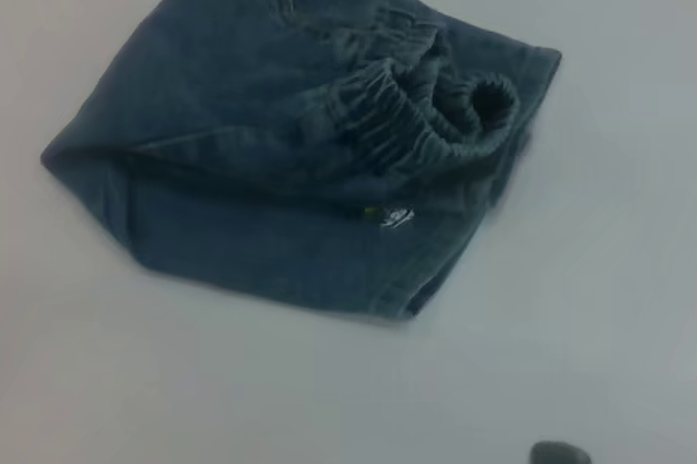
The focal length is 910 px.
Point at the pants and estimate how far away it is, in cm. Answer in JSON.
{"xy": [257, 147], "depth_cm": 54.2}
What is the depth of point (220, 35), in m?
0.60
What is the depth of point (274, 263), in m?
0.54
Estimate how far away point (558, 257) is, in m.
0.56
